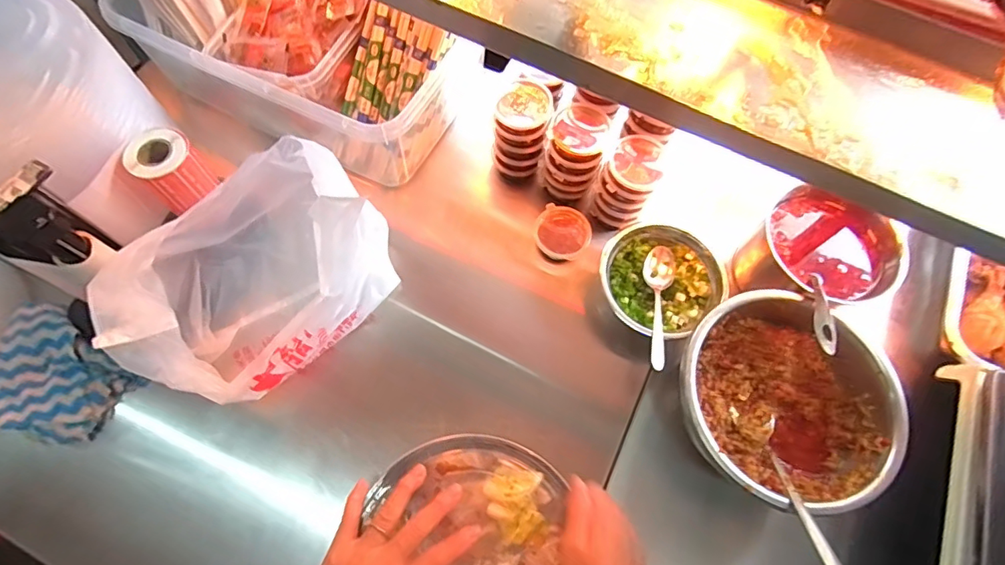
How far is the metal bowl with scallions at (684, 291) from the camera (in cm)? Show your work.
Edge pixels: (600, 282), (728, 282)
Real size across the view ~ 13.9 cm
Size in pixels = 728 - 600 = 128 px
Focal length ~ 500 px
Distance = focal length * real size / size in pixels = 500 * 13.9 / 128 = 54.3 cm
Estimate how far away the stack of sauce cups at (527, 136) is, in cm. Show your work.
Edge pixels: (533, 81), (505, 178)
Real size across the view ~ 11.9 cm
Size in pixels = sqrt((533 - 505)**2 + (178 - 81)**2) = 101 px
Distance = focal length * real size / size in pixels = 500 * 11.9 / 101 = 58.9 cm
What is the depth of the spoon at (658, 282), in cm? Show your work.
Edge pixels: (667, 247), (653, 369)
Real size across the view ~ 12.6 cm
Size in pixels = sqrt((667 - 653)**2 + (369 - 247)**2) = 123 px
Distance = focal length * real size / size in pixels = 500 * 12.6 / 123 = 51.2 cm
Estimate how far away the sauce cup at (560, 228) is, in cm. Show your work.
Edge pixels: (563, 205), (563, 262)
Real size across the view ~ 6.4 cm
Size in pixels = 262 - 205 = 57 px
Distance = focal length * real size / size in pixels = 500 * 6.4 / 57 = 56.1 cm
